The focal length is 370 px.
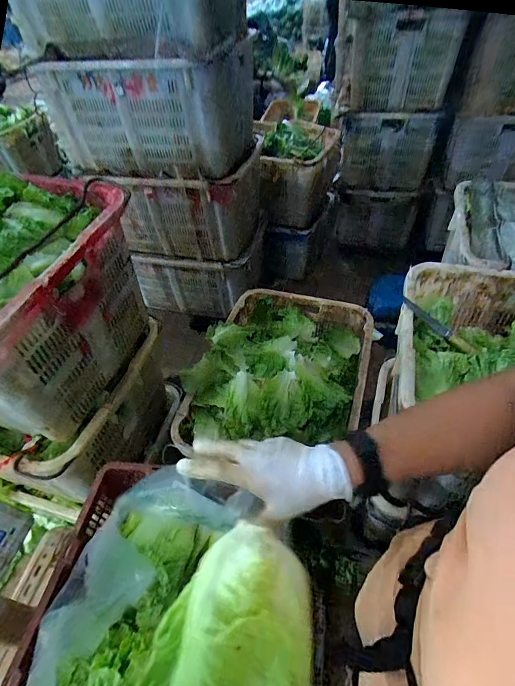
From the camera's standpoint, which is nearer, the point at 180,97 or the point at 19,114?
the point at 180,97

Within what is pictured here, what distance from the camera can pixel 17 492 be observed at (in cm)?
101.4

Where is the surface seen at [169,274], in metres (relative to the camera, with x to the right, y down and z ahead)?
(-0.367, -0.285, 1.533)

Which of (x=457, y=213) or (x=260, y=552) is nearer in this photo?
(x=260, y=552)

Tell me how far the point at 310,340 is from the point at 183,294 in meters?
0.65

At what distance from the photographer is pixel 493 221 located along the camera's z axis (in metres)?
1.02

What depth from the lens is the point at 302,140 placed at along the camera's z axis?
1743 mm

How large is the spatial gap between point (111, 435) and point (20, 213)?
51.5cm

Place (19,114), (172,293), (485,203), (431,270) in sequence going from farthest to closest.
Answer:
(19,114), (172,293), (485,203), (431,270)

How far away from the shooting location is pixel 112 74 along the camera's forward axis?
1.03m

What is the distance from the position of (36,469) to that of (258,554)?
0.61m

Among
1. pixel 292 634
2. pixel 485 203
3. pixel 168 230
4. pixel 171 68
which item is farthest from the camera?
pixel 168 230

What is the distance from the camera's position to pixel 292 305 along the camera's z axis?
1319 millimetres

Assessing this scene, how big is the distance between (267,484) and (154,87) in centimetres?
110.9

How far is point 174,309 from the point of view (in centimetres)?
165.5

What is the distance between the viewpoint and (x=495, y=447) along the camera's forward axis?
13.72 inches

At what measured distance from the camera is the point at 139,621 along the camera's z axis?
0.49 meters

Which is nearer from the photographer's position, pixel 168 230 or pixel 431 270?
pixel 431 270

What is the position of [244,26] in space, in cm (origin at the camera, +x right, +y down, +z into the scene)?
(-4.4, -104.1, 120.7)

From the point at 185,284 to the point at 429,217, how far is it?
158.6 cm

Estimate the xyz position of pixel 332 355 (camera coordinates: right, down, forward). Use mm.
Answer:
(248, 43, 1207)

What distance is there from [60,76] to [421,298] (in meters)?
1.21

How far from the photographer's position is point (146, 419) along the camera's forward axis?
101.9 cm
